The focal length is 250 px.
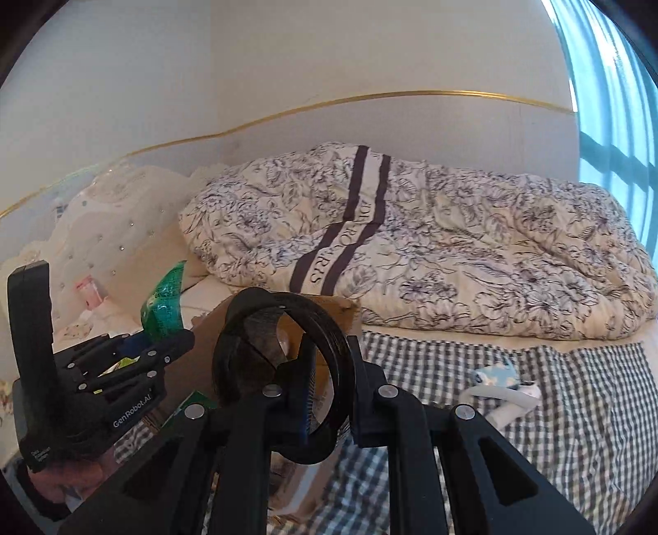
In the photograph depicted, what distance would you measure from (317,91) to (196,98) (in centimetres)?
82.6

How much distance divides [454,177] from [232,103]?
1.439 metres

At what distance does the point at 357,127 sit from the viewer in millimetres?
1086

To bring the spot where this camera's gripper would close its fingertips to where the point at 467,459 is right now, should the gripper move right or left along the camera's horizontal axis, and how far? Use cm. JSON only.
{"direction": "right", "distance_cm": 3.6}

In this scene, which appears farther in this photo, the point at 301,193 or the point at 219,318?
the point at 301,193

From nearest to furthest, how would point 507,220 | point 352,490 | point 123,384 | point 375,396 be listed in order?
1. point 375,396
2. point 123,384
3. point 352,490
4. point 507,220

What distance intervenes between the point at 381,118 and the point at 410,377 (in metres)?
1.116

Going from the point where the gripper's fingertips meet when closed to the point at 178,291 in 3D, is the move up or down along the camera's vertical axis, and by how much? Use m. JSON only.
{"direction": "up", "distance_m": 0.024}

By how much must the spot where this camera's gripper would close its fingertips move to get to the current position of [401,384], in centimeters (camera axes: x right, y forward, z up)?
(11.6, 24.1, -13.7)

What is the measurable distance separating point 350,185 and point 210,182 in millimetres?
545

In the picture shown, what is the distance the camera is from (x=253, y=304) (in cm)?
9.7

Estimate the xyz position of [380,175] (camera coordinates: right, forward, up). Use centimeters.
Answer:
(17.6, 81.2, 34.8)

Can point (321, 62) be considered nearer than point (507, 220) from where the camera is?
No

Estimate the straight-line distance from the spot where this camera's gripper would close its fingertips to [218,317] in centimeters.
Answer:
30.6

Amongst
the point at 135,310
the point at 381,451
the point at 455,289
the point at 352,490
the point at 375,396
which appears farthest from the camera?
the point at 135,310

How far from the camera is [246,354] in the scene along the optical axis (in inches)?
4.15

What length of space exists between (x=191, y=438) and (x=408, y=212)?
0.830 metres

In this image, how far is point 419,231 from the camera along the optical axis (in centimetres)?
70.7

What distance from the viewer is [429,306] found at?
458mm

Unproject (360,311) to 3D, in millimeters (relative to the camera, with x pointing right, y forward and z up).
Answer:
(41, 331, -46)

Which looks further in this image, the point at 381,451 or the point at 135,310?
the point at 135,310

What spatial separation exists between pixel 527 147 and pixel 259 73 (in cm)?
150.3

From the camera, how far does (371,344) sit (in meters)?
0.471

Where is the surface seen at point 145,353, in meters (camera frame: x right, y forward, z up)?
(-0.132, 0.142, -0.055)

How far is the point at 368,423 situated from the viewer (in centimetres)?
7.0

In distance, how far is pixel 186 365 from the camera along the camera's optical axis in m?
0.312

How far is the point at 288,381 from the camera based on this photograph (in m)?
0.087
